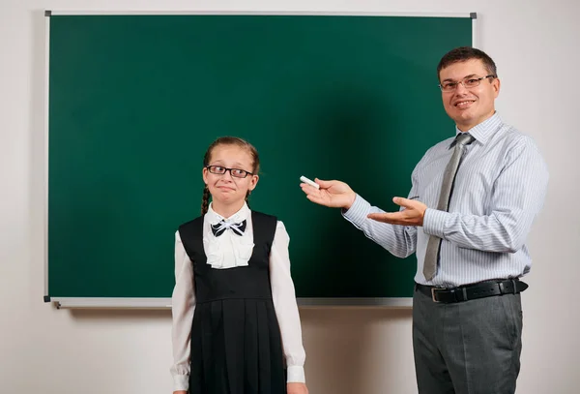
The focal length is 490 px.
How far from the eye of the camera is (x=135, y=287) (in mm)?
2355

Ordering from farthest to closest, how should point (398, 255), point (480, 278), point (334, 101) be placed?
point (334, 101) > point (398, 255) > point (480, 278)

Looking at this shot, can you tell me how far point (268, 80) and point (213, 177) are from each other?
87 cm

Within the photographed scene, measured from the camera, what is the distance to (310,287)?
92.2 inches

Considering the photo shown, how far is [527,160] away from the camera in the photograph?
5.16 ft

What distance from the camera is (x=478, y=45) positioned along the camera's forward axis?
2.38 metres

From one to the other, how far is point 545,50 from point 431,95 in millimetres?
633

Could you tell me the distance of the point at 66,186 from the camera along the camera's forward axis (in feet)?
7.74

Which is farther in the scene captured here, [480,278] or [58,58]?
[58,58]

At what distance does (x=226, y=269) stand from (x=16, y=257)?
1.38 meters

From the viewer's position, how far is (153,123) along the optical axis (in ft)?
7.72

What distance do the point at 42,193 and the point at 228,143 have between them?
127cm

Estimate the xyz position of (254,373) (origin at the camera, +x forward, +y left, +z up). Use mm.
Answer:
(1594, 114, -569)

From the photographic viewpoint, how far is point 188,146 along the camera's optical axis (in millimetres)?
2350

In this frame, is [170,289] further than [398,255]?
Yes

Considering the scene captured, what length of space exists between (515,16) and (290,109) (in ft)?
3.96

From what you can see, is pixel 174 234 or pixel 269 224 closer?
pixel 269 224

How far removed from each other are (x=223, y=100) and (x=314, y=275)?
0.94m

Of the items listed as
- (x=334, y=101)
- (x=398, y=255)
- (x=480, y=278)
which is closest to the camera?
(x=480, y=278)

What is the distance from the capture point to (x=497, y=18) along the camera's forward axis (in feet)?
7.93

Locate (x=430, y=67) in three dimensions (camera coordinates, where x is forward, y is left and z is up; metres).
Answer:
(2.35, -0.67, 0.62)

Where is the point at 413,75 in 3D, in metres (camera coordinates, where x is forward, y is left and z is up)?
(2.36, -0.59, 0.58)

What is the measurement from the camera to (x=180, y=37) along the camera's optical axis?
2.36 meters
